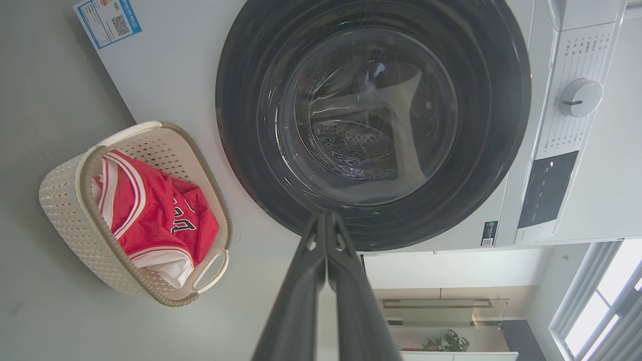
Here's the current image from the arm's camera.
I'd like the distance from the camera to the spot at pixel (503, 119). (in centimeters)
33.6cm
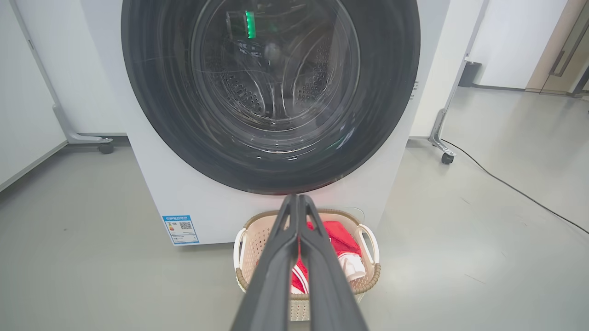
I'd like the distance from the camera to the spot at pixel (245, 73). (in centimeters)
44.7cm
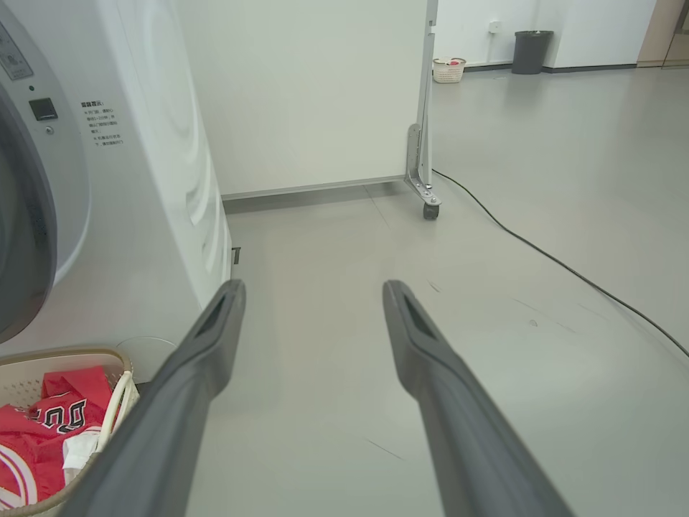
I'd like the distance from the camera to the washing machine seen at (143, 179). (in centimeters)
37.7cm
